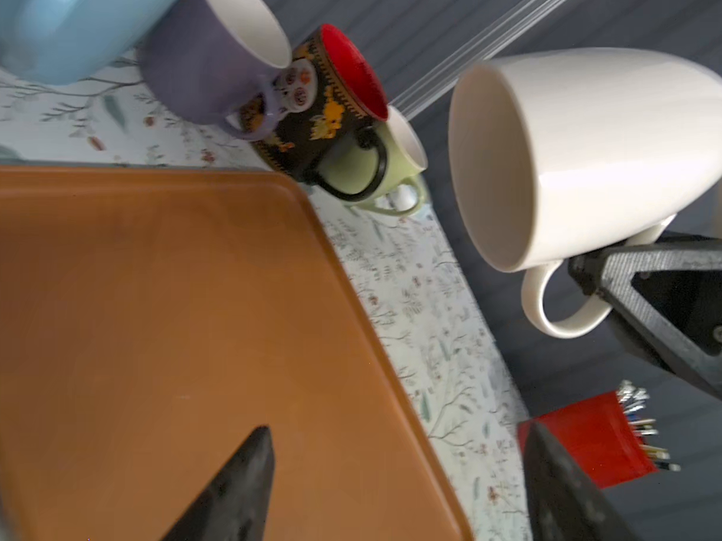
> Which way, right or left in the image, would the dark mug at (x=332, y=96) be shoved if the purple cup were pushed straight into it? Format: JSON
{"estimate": "right"}
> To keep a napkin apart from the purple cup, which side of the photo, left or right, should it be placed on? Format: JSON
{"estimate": "right"}
